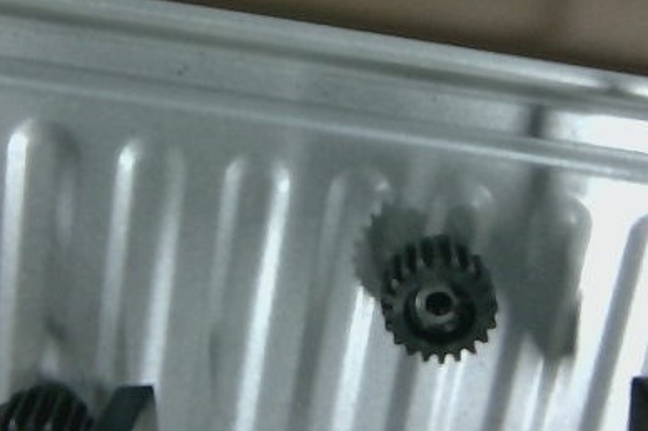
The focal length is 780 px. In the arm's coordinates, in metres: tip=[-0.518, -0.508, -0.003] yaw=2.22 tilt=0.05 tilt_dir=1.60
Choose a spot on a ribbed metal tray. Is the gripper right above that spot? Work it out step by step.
Ribbed metal tray: pixel (296, 34)
Spot straight below the gripper: (387, 398)
Offset right in the image ≈ -0.017 m
Offset up in the image ≈ 0.075 m
Image right, in the arm's axes = (cos(yaw), sin(yaw)) = (cos(2.22), sin(2.22)) = (-0.605, 0.797)
Image up, in the arm's axes = (-sin(yaw), cos(yaw)) = (-0.797, -0.605)
Move = offset right × image right + offset up × image up = -0.017 × (-0.605, 0.797) + 0.075 × (-0.797, -0.605) = (-0.049, -0.059) m
New position = tip + move = (-0.518, -0.508) + (-0.049, -0.059) = (-0.567, -0.567) m
Distance to move = √((-0.049)² + (-0.059)²) = 0.077 m
Lined up (within 0.02 m)? 0.077 ≥ 0.02, so no
